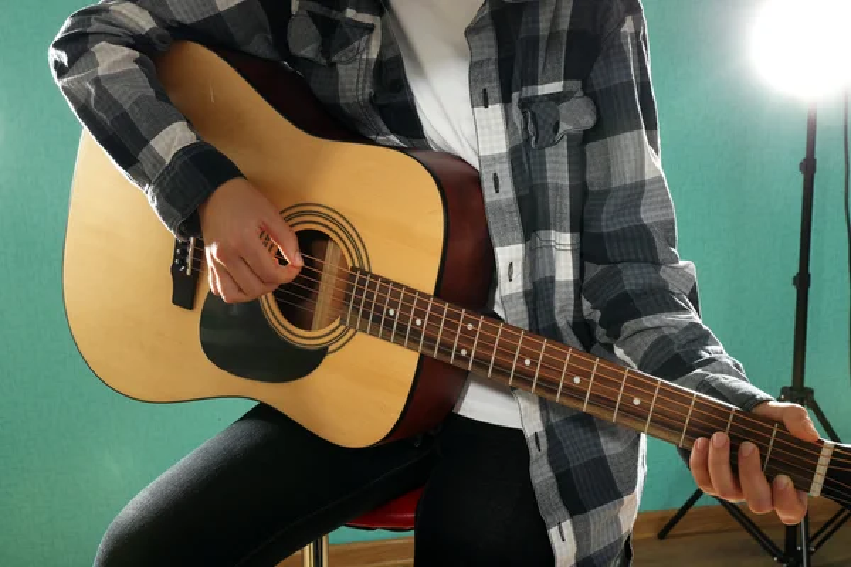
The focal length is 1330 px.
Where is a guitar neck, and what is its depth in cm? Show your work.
Location: (568, 374)
Edges: (351, 298), (823, 472)
Apparent size = √((823 - 351)² + (472 - 298)²) = 503 px
Physical size ≈ 49.9 cm
Distance from the camera = focal length × physical size / apparent size = 1330 × 49.9 / 503 = 131.9 cm
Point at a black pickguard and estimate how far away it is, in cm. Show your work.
Location: (251, 343)
Edges: (202, 318), (311, 372)
Apparent size = √((311 - 202)² + (372 - 318)²) = 122 px
Physical size ≈ 13.6 cm
Distance from the camera = focal length × physical size / apparent size = 1330 × 13.6 / 122 = 148.3 cm
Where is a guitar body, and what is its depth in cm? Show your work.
Location: (273, 329)
Edges: (68, 236), (485, 291)
Apparent size = √((485 - 68)² + (291 - 236)²) = 421 px
Physical size ≈ 46.8 cm
Distance from the camera = focal length × physical size / apparent size = 1330 × 46.8 / 421 = 147.8 cm
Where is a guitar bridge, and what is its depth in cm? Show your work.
Location: (185, 272)
Edges: (183, 308), (186, 240)
Apparent size = √((186 - 183)² + (308 - 240)²) = 68 px
Physical size ≈ 7.8 cm
Distance from the camera = focal length × physical size / apparent size = 1330 × 7.8 / 68 = 152.6 cm
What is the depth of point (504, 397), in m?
1.463
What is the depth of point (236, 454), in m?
1.438
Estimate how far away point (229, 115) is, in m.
1.520
